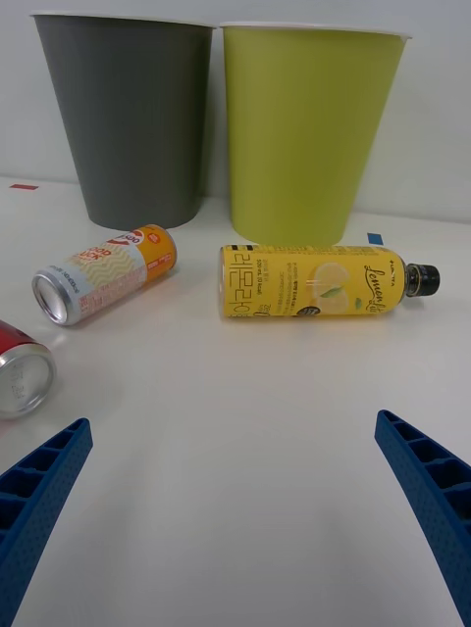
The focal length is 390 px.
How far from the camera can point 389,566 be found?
191 mm

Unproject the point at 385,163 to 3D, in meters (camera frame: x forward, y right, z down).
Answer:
(0.575, 0.227, -0.228)

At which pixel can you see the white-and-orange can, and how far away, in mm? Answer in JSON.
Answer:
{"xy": [103, 273], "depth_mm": 331}

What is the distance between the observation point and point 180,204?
52.0 cm

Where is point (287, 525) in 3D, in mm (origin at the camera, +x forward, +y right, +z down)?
(206, 28, 114)

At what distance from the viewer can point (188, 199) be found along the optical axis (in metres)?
0.536

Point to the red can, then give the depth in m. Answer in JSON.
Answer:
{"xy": [21, 373], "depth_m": 0.236}

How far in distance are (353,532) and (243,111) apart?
1.322 ft

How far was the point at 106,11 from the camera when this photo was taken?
19.94 inches

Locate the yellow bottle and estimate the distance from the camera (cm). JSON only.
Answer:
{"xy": [313, 281], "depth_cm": 32.8}

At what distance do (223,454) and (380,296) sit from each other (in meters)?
0.198

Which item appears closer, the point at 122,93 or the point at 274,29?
the point at 274,29

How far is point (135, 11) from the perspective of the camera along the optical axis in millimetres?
502

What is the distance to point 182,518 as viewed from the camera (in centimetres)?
20.6

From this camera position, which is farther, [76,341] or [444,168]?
[444,168]

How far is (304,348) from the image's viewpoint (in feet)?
1.081

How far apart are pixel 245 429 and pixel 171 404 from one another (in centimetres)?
5.5

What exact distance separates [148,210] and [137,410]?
0.313 m

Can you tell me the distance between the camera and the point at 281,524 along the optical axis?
20.5 cm

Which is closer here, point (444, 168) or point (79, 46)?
point (79, 46)
